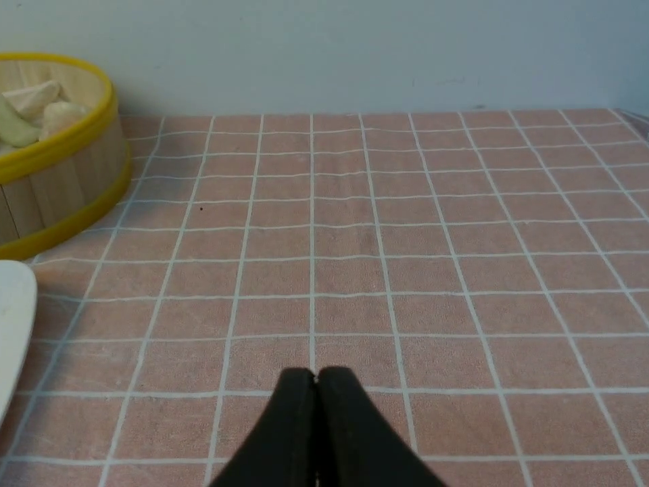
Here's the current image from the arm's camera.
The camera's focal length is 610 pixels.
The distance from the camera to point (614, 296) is 375 mm.
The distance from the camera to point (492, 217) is 452 mm.
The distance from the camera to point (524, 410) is 304 mm.
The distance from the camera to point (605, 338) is 346 mm.
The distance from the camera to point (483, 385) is 318 mm.
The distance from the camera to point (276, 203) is 471 mm.
